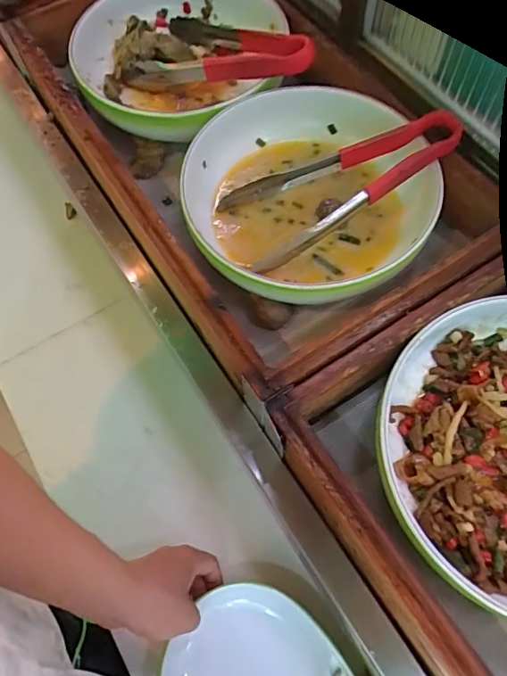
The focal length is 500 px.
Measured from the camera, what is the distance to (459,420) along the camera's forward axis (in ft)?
1.35

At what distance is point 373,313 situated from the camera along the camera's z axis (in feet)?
1.35

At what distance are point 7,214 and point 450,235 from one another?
581 millimetres

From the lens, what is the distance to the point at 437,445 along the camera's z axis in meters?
0.40

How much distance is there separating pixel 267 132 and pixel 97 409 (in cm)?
37.0

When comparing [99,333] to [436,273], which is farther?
[99,333]

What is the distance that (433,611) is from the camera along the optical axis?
323mm

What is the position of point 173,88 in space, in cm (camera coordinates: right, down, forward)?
(-9.1, -28.4, 57.2)

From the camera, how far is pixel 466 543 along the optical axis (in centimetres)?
36.8

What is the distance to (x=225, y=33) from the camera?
1.814ft

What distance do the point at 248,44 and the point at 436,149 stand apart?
0.24m

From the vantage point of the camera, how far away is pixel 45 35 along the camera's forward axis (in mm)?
591

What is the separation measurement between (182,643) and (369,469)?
0.25 m

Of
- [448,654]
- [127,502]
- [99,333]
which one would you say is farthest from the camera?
[99,333]

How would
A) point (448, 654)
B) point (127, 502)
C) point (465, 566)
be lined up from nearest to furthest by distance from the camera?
point (448, 654) < point (465, 566) < point (127, 502)

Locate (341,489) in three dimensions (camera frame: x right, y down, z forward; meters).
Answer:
(0.062, 0.107, 0.355)

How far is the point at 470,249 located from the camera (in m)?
0.43

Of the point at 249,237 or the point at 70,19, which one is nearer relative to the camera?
the point at 249,237

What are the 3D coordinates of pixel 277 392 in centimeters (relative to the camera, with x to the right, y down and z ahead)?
(1.9, 4.3, 39.6)

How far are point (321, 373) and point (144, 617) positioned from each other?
25.1cm

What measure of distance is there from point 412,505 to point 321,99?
39.5cm

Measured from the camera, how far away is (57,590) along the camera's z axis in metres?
0.37

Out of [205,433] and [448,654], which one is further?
[205,433]
